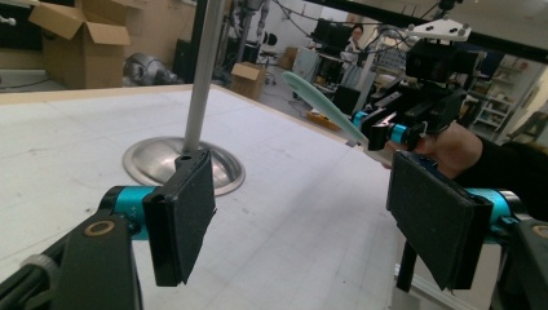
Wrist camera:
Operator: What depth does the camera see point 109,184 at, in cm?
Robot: roughly 28.3 centimetres
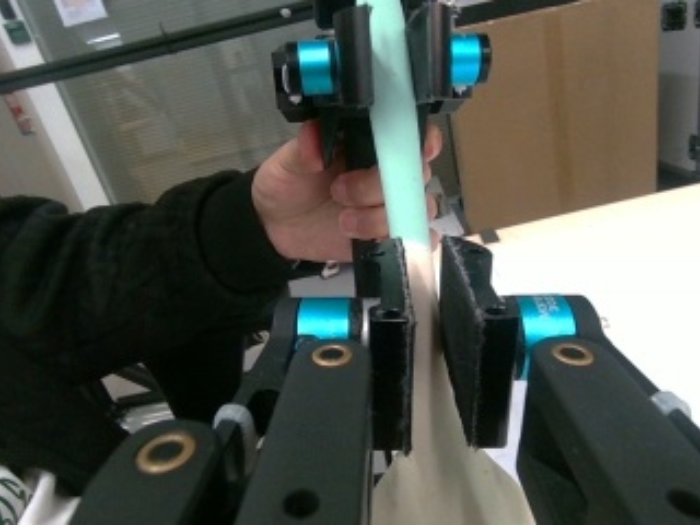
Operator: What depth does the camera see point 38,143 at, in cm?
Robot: roughly 245.8 centimetres
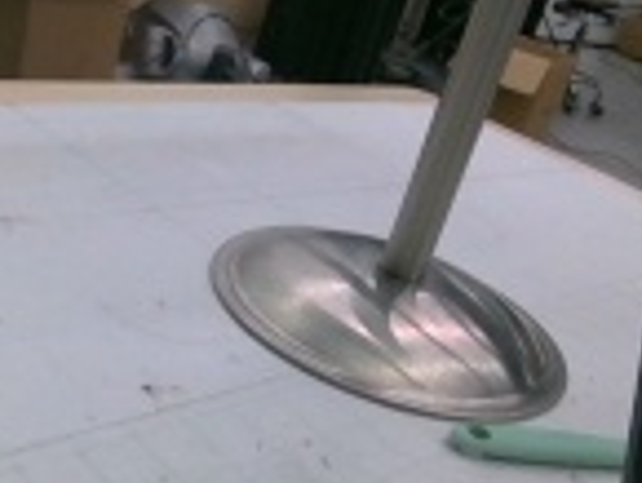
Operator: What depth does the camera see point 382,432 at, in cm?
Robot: roughly 31.9 centimetres
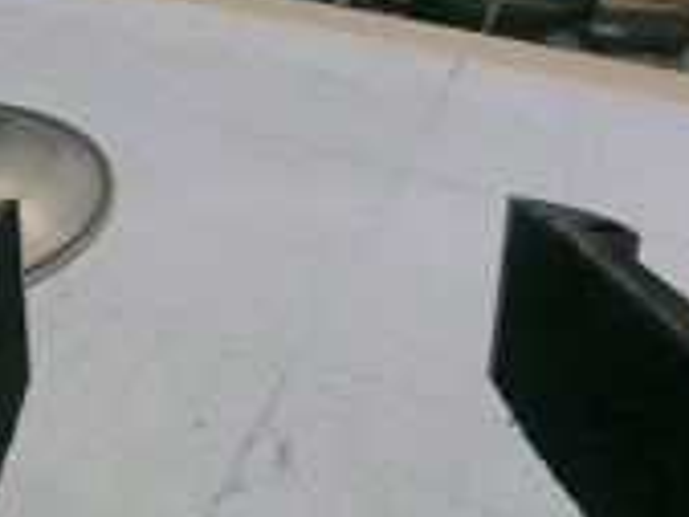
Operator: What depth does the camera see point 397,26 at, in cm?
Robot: roughly 50.7 centimetres
